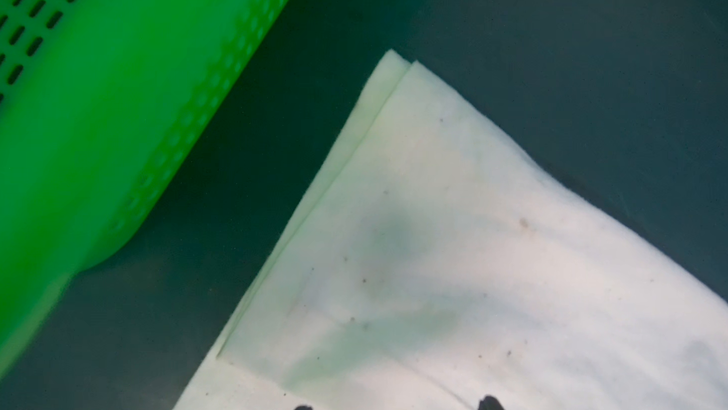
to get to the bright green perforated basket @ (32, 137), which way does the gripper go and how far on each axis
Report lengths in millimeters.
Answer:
Left 69 mm; up 70 mm; forward 4 mm
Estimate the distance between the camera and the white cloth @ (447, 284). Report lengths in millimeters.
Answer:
150 mm
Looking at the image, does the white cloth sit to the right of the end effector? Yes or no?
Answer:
Yes
